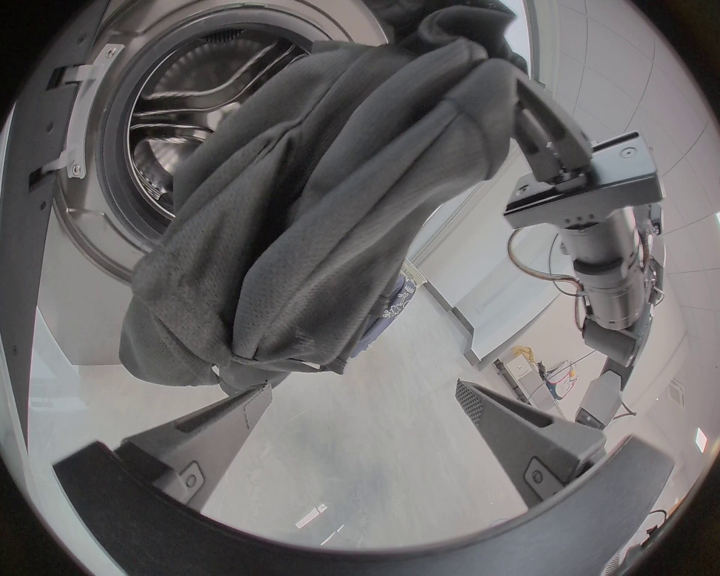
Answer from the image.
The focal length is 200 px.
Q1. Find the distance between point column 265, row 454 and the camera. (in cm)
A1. 31.9 centimeters

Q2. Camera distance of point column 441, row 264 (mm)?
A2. 2358 millimeters

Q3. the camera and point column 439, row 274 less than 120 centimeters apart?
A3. no

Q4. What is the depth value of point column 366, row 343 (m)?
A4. 0.699 meters

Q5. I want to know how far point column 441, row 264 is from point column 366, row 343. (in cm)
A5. 200.9 centimeters

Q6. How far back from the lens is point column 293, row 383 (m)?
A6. 0.502 meters

